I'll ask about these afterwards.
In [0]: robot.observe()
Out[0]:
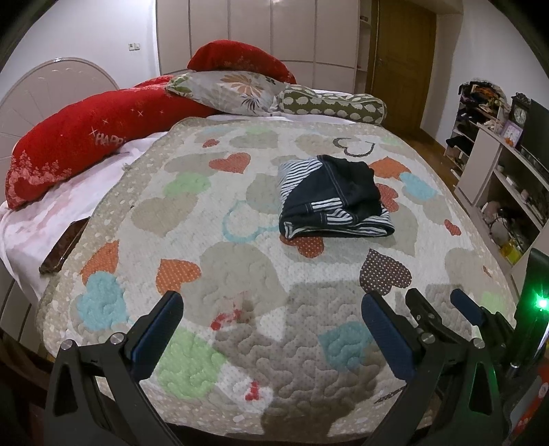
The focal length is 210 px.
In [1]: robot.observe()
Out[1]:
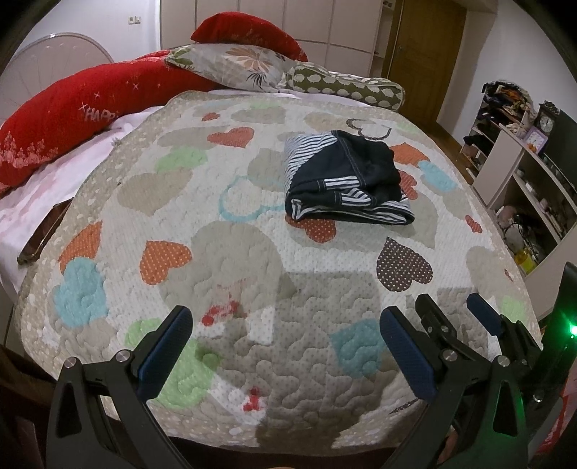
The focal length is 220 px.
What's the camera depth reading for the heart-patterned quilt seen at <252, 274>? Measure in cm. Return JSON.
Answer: {"result_cm": 20.8}
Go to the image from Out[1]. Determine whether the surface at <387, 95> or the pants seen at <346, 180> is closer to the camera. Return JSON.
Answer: {"result": "pants seen at <346, 180>"}
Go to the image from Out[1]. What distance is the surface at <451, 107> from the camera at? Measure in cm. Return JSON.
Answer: {"result_cm": 188.2}
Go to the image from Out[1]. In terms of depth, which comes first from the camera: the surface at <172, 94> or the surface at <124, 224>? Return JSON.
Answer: {"result": "surface at <124, 224>"}
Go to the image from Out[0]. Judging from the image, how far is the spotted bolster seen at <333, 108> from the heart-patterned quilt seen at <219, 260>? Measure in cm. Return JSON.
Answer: {"result_cm": 69.8}
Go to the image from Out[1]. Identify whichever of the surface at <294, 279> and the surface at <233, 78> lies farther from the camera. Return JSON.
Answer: {"result": "surface at <233, 78>"}
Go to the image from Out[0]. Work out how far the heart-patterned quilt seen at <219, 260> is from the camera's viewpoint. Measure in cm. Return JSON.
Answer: {"result_cm": 25.7}
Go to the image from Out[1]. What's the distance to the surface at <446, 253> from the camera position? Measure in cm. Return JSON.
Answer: {"result_cm": 24.2}
